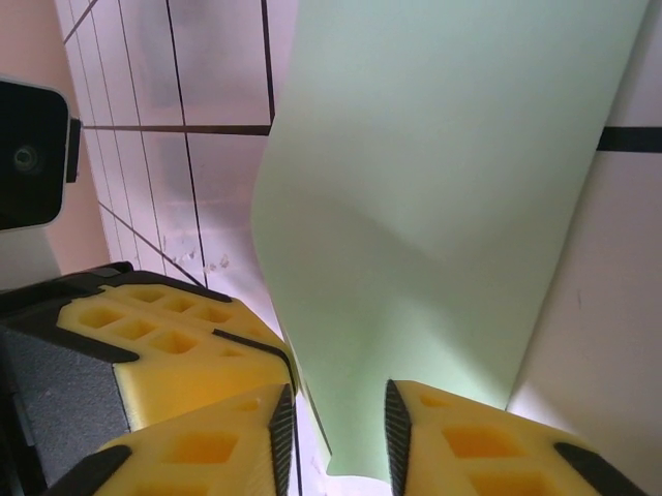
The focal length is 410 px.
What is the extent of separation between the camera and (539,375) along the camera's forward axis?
8.9 cm

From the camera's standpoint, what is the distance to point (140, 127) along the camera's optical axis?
306 mm

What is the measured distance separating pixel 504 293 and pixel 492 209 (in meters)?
0.019

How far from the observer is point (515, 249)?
0.087 m

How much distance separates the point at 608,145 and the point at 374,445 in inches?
4.74

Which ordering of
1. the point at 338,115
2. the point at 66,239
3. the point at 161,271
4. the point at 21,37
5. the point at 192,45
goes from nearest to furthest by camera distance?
the point at 338,115, the point at 192,45, the point at 161,271, the point at 21,37, the point at 66,239

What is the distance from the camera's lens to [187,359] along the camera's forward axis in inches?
3.79

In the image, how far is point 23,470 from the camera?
0.366 feet

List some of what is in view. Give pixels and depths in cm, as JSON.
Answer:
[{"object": "sheet", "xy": [445, 186], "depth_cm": 9.8}]

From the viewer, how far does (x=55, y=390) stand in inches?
3.75

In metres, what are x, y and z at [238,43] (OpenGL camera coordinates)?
(-0.037, 0.083, -0.161)

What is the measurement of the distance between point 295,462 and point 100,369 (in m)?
0.148

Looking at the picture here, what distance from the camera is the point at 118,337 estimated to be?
10.0cm

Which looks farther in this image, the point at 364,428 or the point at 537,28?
the point at 364,428

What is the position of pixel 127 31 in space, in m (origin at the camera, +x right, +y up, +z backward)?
(-0.139, 0.151, -0.277)

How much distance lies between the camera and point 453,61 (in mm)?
89

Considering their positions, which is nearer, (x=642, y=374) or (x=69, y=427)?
(x=642, y=374)

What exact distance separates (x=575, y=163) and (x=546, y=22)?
0.026 metres
